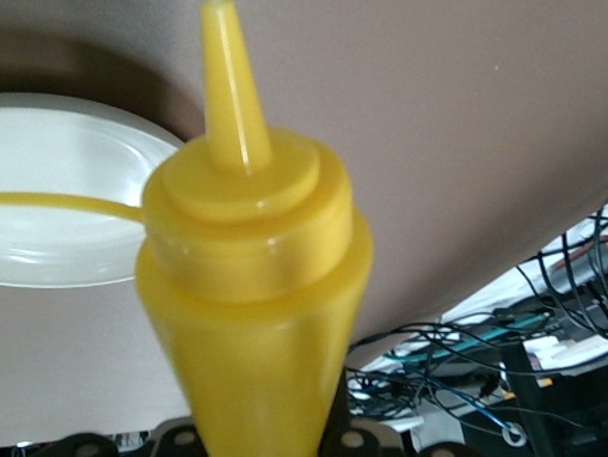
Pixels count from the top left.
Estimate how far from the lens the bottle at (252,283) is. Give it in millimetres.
roughly 84 mm

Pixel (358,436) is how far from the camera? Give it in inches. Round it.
roughly 5 in

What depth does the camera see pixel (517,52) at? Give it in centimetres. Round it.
roughly 30 cm

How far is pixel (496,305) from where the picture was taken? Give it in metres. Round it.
roughly 0.74 m

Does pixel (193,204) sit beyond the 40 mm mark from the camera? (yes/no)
yes

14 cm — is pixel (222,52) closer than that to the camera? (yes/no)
yes

